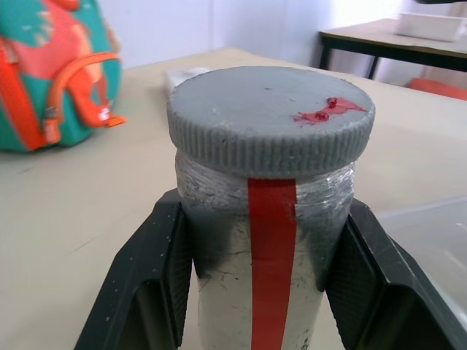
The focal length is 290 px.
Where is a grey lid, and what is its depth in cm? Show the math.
Pixel: (236, 120)
Edges: (167, 117), (371, 127)
Apparent size = sqrt((371 - 167)^2 + (127 - 117)^2) = 204 px
Real size ≈ 4.4 cm
Depth = focal length * real size / apparent size = 290 * 4.4 / 204 = 6.3 cm
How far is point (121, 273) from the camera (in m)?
0.06
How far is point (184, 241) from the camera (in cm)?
7.4
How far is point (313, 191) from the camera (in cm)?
5.9
